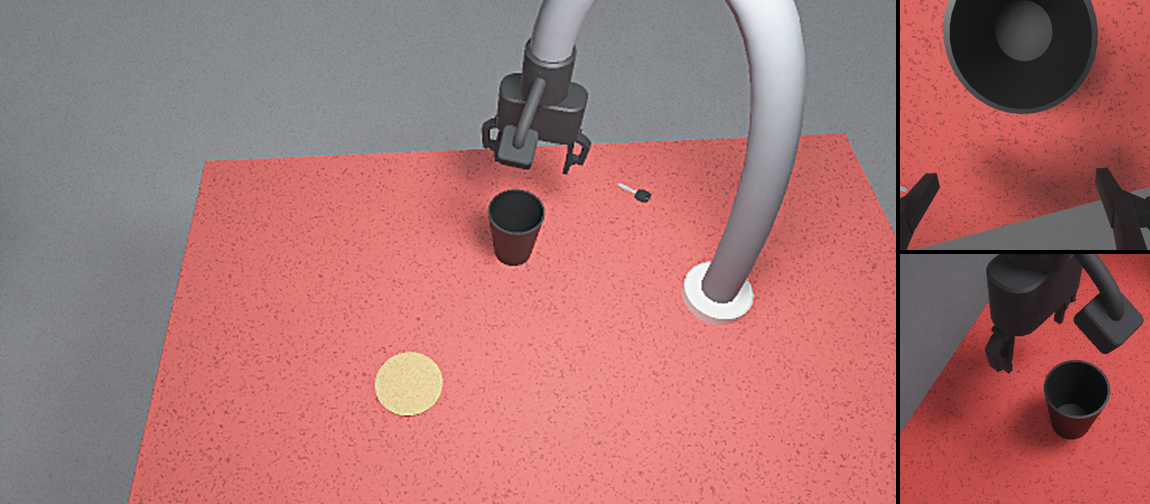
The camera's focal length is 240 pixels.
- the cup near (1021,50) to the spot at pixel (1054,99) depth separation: 0.075 m
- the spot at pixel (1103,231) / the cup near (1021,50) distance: 1.277 m
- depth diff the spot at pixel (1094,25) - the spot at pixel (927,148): -0.137 m
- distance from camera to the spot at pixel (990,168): 0.264 m
